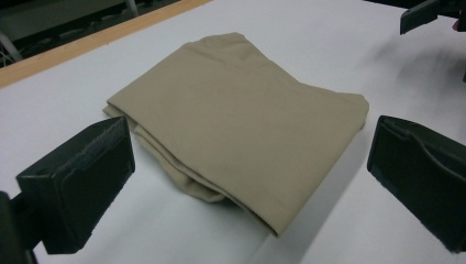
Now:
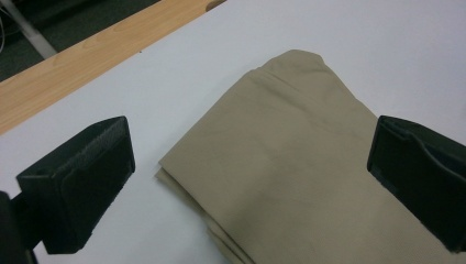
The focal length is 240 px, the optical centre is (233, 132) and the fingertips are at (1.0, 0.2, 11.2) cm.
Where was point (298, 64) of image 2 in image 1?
[224, 39]
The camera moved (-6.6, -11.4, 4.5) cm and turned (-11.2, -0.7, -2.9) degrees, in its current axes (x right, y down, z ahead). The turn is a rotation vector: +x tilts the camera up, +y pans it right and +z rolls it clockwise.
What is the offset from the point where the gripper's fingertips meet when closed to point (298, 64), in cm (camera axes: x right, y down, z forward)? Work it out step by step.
In image 1: (224, 39)
Lens distortion: small
Without the rotation = (224, 39) rotated by (11.2, 0.7, 2.9) degrees = (233, -20)
Disparity in y = -20 − 64 = -84 px
Pixels from centre = -20 − 132 = -152 px
Depth = (focal length × move down − pixels from centre × move ahead) ÷ disparity = (240 × (-11.4) − (-152) × 4.5) ÷ (-84) = (-2736 − (-684)) ÷ (-84) = -2052 ÷ (-84) = 24.4 cm
Right of the camera = (x − centre x) × depth ÷ focal length = (298 − 233) × 24.4 ÷ 240 = 6.6 cm
Down from the camera = (y − centre y) × depth ÷ focal length = (64 − 132) × 24.4 ÷ 240 = -6.9 cm
Offset = (right, down, depth) − fingertips = (6.6, -6.9, 24.4) − (1.0, 0.2, 11.2) = (5.6, -7.1, 13.2) cm
If I closed now, would that point be between the fingertips? no
